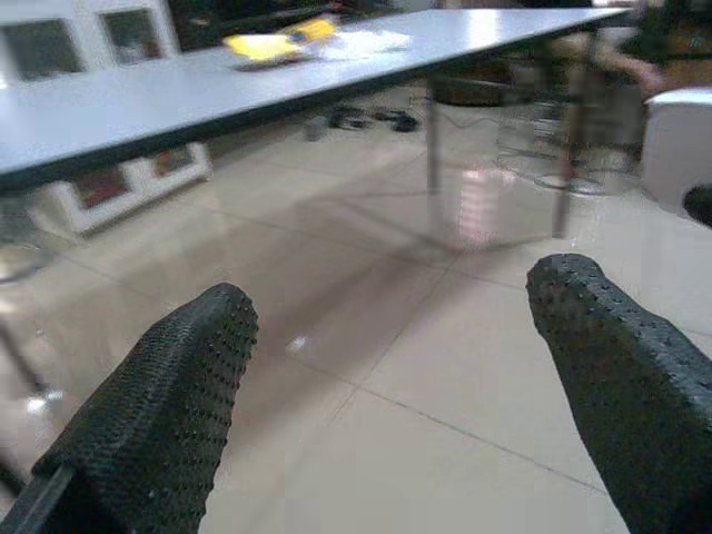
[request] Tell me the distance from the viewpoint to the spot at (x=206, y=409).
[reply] 0.076 m.
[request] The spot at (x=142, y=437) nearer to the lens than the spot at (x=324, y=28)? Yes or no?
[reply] Yes.
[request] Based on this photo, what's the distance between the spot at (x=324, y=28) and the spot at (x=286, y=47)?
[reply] 0.091 m.
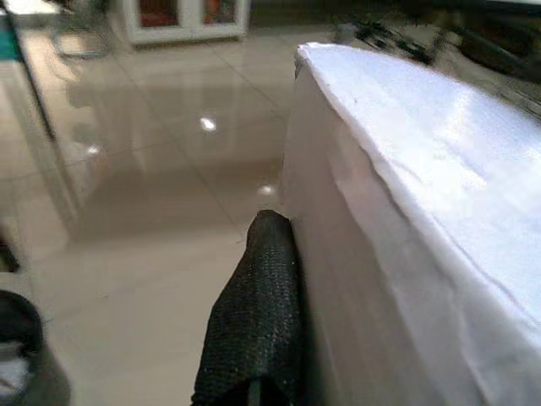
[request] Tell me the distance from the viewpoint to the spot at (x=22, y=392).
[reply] 0.551 m.
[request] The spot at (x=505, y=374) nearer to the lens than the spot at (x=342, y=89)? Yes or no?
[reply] Yes.
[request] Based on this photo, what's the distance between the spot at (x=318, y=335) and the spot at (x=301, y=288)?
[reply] 0.010 m.
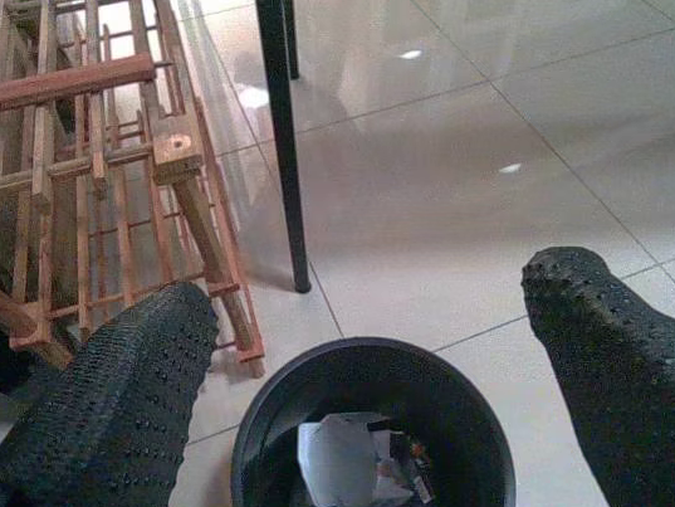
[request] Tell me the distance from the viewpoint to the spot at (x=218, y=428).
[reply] 0.675 m.
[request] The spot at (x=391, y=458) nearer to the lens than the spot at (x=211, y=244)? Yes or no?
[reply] No.
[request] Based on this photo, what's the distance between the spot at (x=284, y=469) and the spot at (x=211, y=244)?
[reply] 0.269 m.
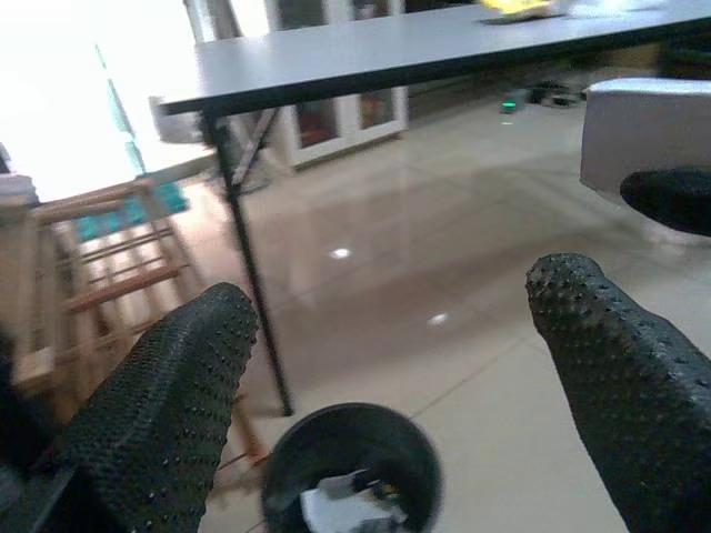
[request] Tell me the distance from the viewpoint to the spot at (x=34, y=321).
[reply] 0.602 m.
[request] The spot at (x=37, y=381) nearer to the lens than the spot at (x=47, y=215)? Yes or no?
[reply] Yes.
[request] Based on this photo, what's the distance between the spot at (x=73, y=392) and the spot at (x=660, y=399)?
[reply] 0.650 m.
